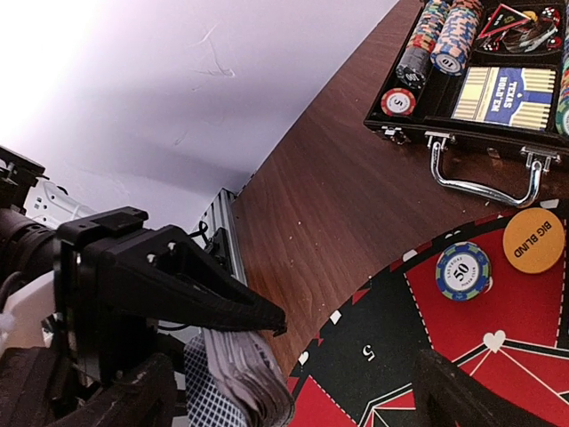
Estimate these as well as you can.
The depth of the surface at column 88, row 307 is 9.9 cm.
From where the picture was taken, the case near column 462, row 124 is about 21.2 cm away.
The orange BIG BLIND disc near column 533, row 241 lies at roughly 16.2 cm from the camera.
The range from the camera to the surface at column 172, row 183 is 61.1 cm.
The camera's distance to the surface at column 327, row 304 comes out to 29.9 cm.
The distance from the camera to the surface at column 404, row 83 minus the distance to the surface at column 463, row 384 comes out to 24.8 cm.
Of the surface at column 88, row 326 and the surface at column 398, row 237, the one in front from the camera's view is the surface at column 88, row 326.
